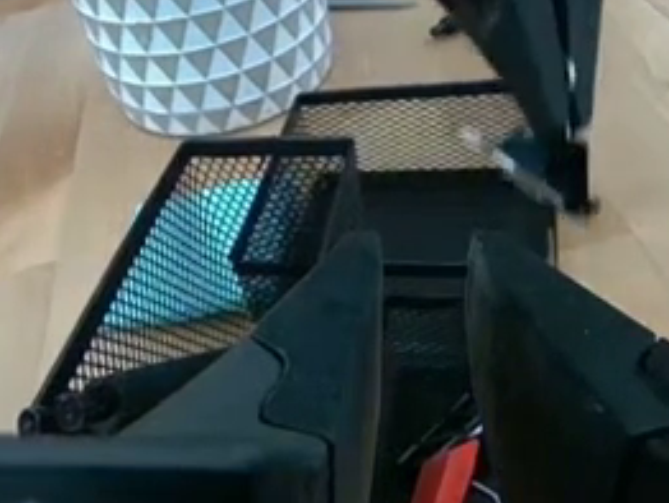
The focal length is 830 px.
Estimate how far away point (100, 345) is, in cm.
18.9
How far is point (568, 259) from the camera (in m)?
0.314
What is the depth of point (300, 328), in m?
0.077
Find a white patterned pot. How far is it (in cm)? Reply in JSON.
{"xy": [200, 3], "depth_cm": 38.6}
